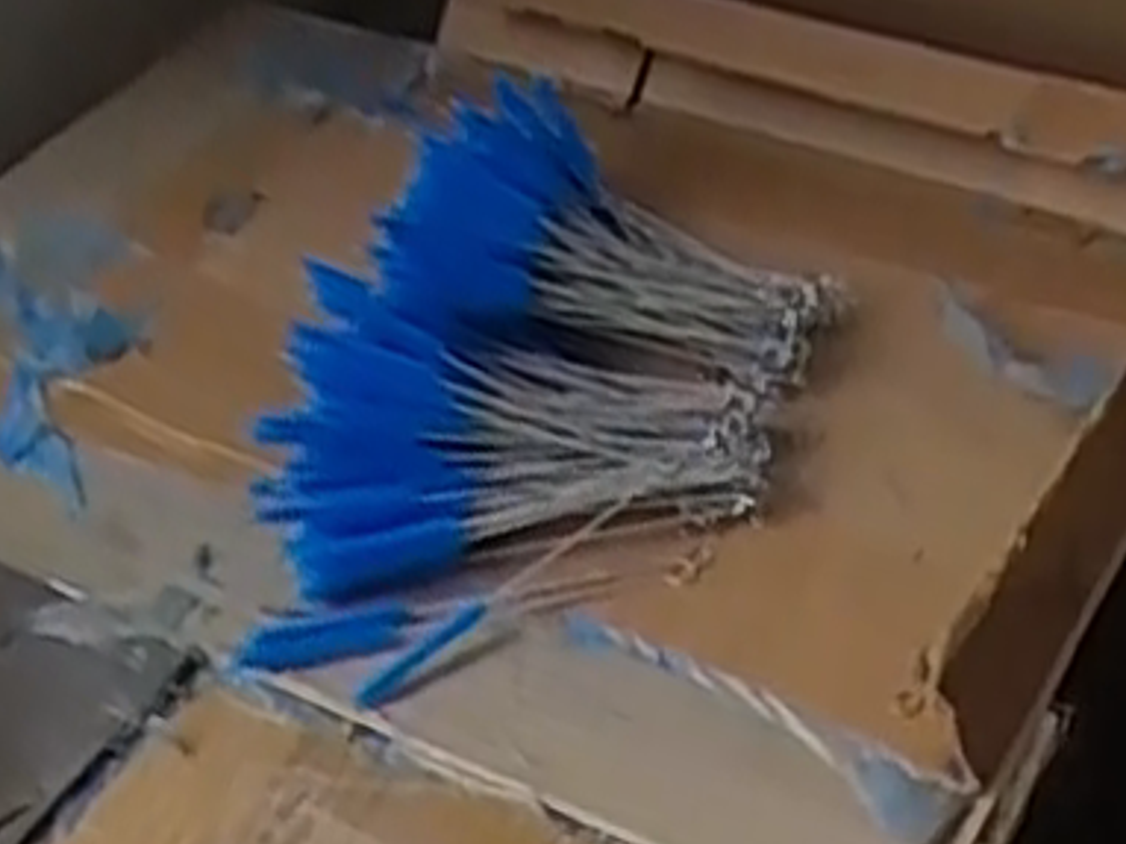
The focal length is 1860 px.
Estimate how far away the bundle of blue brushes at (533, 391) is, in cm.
53.0
